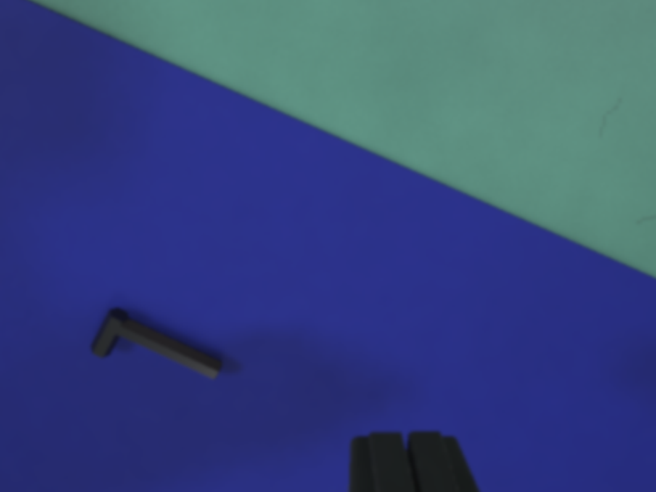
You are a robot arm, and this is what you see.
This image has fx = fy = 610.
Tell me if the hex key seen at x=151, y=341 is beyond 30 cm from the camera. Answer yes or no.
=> no
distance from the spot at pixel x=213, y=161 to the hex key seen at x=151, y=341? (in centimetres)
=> 5.9 cm or so.
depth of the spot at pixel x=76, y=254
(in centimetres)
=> Estimated at 17.5 cm.
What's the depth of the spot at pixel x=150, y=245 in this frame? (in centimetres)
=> 17.4 cm.
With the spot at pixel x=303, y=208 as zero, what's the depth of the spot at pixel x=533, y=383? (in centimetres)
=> About 2.8 cm.
